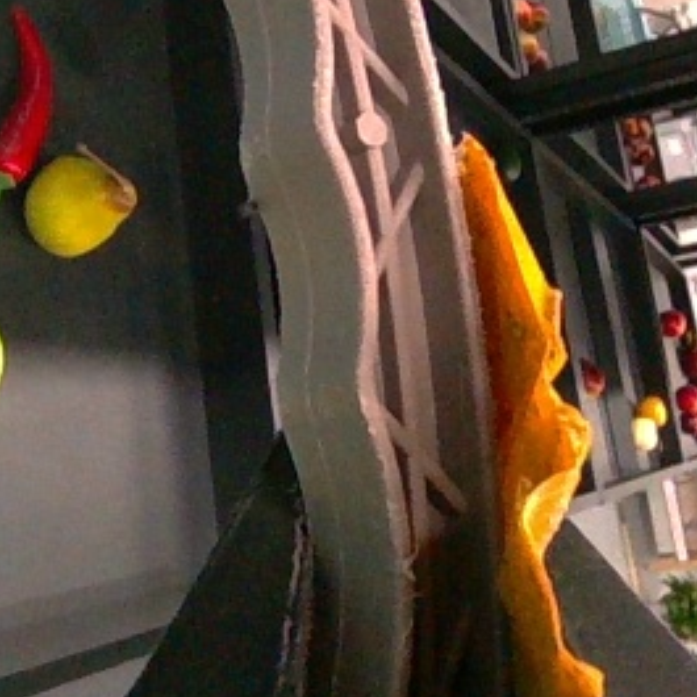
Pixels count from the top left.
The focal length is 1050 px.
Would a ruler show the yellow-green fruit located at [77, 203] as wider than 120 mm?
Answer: no
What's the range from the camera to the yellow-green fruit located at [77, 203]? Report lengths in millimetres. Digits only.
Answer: 725
